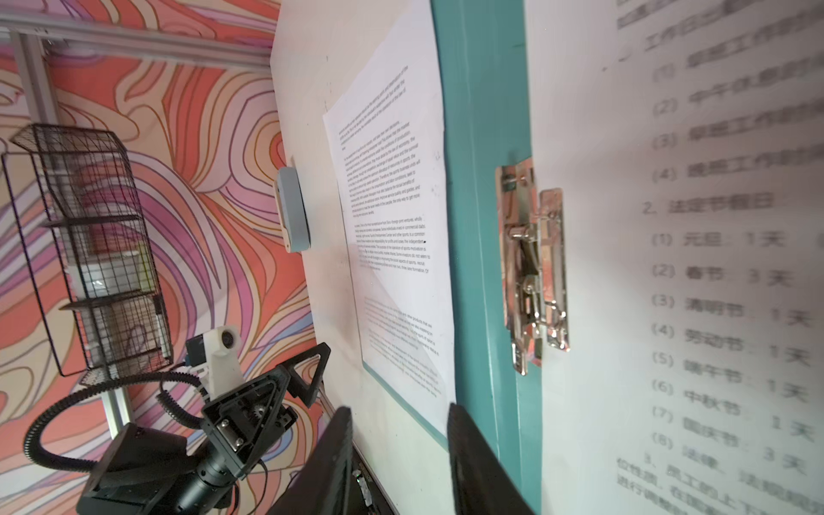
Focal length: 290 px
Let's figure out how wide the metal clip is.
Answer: Roughly 0.033 metres.
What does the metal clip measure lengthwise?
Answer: Roughly 0.099 metres.
